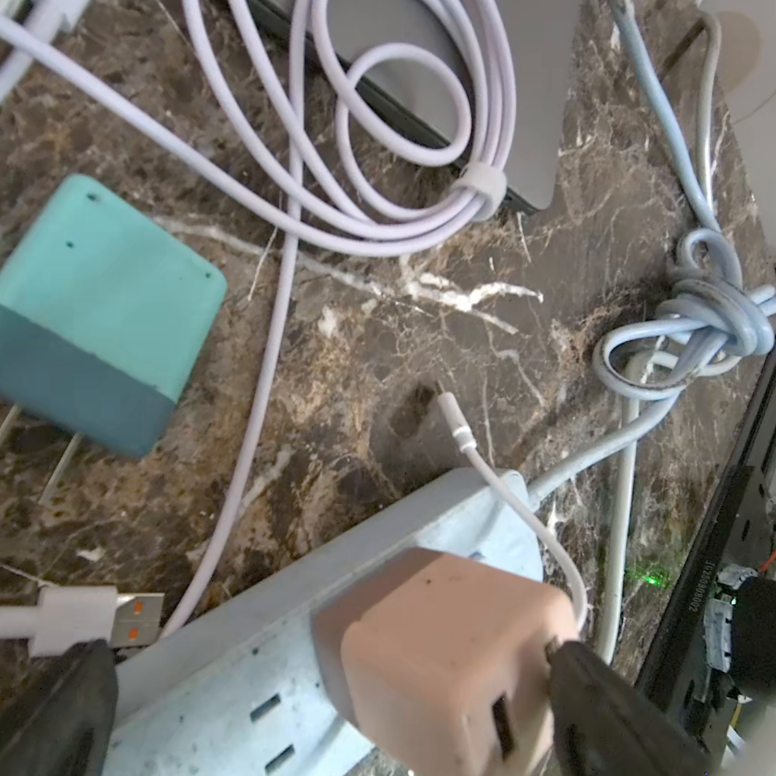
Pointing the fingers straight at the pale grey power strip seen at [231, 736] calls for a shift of 2.1 cm to the left and 2.5 cm down.
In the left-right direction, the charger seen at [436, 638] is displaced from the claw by 2.3 cm to the right.
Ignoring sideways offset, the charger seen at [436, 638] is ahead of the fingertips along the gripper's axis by 0.8 cm.
